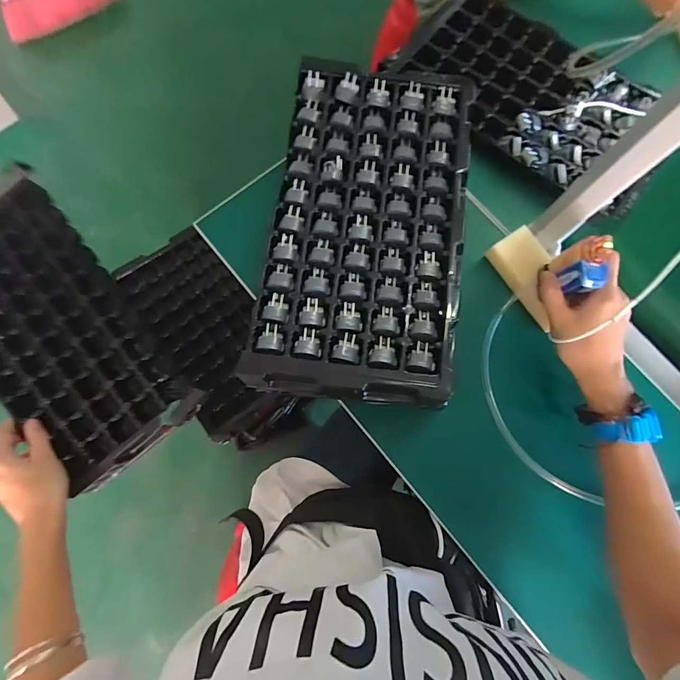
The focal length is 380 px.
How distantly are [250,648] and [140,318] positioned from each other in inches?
23.68

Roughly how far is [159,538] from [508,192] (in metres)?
1.21

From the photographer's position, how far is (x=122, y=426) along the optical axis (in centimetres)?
46.6

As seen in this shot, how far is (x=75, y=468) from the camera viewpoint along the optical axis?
450 millimetres

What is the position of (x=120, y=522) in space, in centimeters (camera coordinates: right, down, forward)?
(-59.9, 49.8, 104.7)

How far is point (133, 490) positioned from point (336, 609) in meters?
1.06

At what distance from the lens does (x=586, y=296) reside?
0.39m

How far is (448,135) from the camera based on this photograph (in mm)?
423

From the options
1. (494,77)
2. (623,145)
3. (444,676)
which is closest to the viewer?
(444,676)

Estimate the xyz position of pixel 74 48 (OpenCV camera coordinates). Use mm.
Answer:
(-1104, -1209, 1591)

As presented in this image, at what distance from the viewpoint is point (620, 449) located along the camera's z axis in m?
0.36

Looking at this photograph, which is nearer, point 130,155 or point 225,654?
point 225,654

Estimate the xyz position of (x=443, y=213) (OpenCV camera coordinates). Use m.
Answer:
(0.111, -0.135, 0.409)

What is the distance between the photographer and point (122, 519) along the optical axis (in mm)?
1051

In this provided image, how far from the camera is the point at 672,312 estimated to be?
0.56 meters

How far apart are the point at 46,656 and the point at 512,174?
0.72 m

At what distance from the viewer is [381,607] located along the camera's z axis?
241mm

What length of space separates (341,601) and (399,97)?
478 mm

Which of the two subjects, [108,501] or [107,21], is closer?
[108,501]

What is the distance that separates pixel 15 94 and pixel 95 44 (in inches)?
17.22

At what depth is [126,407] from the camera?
442 mm

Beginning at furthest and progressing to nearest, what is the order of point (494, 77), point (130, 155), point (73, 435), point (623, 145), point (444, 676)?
point (130, 155)
point (494, 77)
point (73, 435)
point (623, 145)
point (444, 676)
